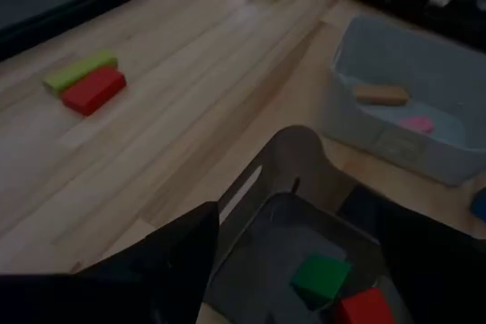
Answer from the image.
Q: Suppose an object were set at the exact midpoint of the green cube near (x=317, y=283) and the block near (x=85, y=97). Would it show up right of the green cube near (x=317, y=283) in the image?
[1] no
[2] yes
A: [1] no
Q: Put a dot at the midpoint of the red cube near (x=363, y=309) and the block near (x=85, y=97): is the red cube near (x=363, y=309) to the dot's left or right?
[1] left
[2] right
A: [2] right
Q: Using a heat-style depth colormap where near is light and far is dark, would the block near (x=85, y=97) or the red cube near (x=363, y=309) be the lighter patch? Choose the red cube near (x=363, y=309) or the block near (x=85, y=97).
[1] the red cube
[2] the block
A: [1] the red cube
